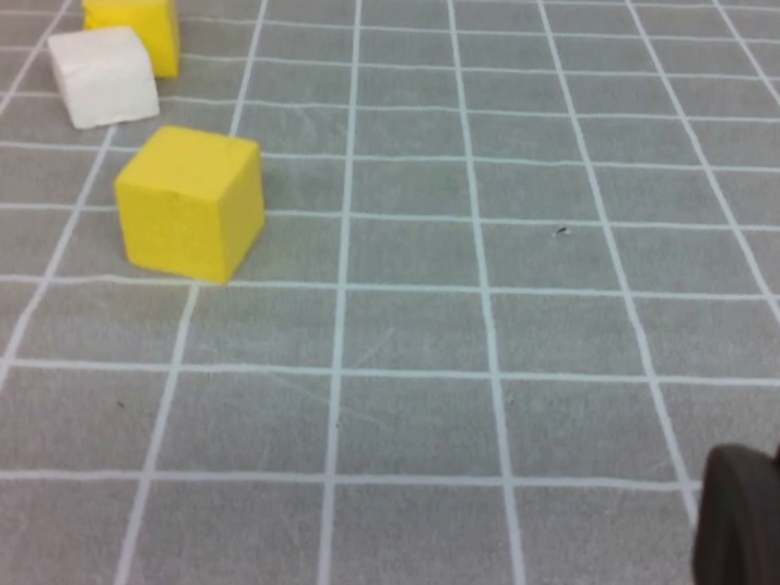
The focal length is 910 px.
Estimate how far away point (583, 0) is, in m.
0.495
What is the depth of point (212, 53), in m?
0.431
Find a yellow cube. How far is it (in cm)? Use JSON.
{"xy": [190, 190], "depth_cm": 28.6}
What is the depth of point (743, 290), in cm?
31.8
